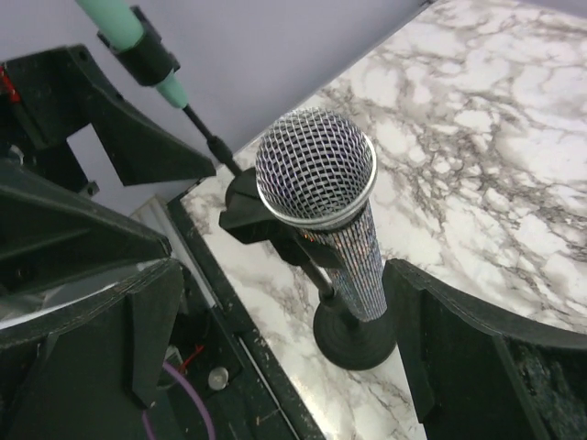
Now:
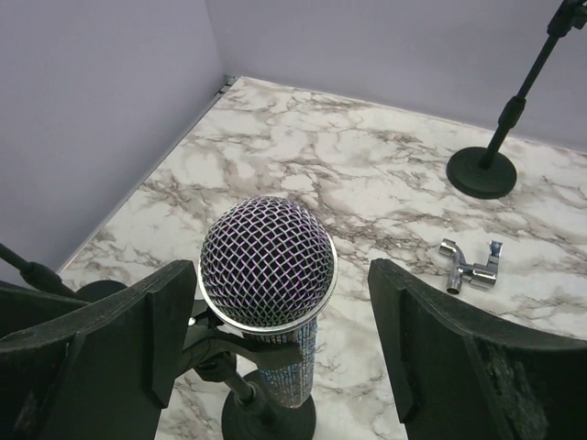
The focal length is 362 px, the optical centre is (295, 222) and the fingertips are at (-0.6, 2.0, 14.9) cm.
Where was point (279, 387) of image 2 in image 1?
[340, 291]
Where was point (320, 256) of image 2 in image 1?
[342, 169]
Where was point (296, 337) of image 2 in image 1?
[333, 241]
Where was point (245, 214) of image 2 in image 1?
[293, 118]
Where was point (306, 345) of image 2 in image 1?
[351, 256]
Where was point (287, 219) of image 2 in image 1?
[323, 130]
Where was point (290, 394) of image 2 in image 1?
[352, 304]
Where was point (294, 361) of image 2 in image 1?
[337, 266]
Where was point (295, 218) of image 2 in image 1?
[331, 131]
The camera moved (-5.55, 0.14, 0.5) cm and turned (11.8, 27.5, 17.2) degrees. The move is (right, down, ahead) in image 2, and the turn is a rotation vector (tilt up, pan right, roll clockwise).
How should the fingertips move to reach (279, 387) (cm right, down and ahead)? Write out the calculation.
Match in image 1: (340, 291)
Lens distortion: small
Without the rotation = (340, 291) rotated by (-11.8, -27.5, -17.2) degrees = (193, 387)
Parallax in x = 193 - 279 = -86 px
Pixels from centre = 193 - 295 = -102 px
Depth = (focal length × move right - pixels from centre × move ahead) / parallax = (362 × (-5.55) - (-102) × 0.5) / (-86) = (-2009.1 - (-51)) / (-86) = -1958.1 / (-86) = 22.8 cm
Right of the camera = (x - centre x) × depth / focal length = (279 - 295) × 22.8 / 362 = -1.0 cm
Down from the camera = (y - centre y) × depth / focal length = (387 - 222) × 22.8 / 362 = 10.4 cm
Offset = (right, down, depth) - fingertips = (-1.0, 10.4, 22.8) - (-0.6, 2.0, 14.9) = (-0.4, 8.4, 7.9) cm
Is that point where the fingertips would close? no
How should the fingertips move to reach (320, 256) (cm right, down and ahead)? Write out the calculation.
Match in image 1: (342, 169)
Lens distortion: small
Without the rotation = (342, 169) rotated by (-11.8, -27.5, -17.2) degrees = (158, 259)
Parallax in x = 158 - 320 = -162 px
Pixels from centre = 158 - 295 = -137 px
Depth = (focal length × move right - pixels from centre × move ahead) / parallax = (362 × (-5.55) - (-137) × 0.5) / (-162) = (-2009.1 - (-68.5)) / (-162) = -1940.6 / (-162) = 12.0 cm
Right of the camera = (x - centre x) × depth / focal length = (320 - 295) × 12.0 / 362 = 0.8 cm
Down from the camera = (y - centre y) × depth / focal length = (256 - 222) × 12.0 / 362 = 1.1 cm
Offset = (right, down, depth) - fingertips = (0.8, 1.1, 12.0) - (-0.6, 2.0, 14.9) = (1.4, -0.9, -2.9) cm
Is that point where the fingertips would close? no
